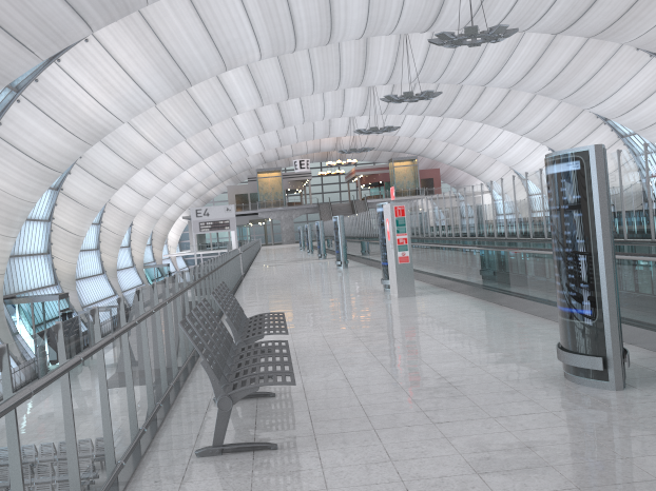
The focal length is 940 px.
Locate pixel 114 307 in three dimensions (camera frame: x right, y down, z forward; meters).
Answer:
(-1.45, 0.42, 6.34)

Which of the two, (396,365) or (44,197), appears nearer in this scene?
(396,365)

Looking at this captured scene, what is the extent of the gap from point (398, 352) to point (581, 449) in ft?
15.9

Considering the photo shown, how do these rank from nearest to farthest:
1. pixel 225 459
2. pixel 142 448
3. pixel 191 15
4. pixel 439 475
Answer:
pixel 439 475 < pixel 225 459 < pixel 142 448 < pixel 191 15

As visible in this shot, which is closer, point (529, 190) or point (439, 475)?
point (439, 475)

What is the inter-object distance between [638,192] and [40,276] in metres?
54.4

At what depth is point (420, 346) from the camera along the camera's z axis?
35.0ft

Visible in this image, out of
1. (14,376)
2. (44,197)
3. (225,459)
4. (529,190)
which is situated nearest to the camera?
(14,376)

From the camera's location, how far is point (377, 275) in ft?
87.1

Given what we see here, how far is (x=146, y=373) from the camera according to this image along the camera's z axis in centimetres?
751

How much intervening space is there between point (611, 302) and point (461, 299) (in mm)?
9159

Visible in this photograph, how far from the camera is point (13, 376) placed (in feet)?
12.5

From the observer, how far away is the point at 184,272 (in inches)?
448

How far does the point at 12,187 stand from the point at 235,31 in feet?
44.4

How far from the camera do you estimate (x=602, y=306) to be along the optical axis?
7164 millimetres

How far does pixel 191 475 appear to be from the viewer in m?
5.67

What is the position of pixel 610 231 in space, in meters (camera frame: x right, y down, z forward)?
(2.15, -0.11, 7.13)

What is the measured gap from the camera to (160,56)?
4500cm

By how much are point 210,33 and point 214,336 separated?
39.6 meters

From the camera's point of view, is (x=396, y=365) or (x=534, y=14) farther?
(x=534, y=14)

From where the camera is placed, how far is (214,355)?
255 inches

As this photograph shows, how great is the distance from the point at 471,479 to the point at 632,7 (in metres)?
46.8

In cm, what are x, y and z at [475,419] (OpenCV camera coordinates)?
(102, 122, 654)
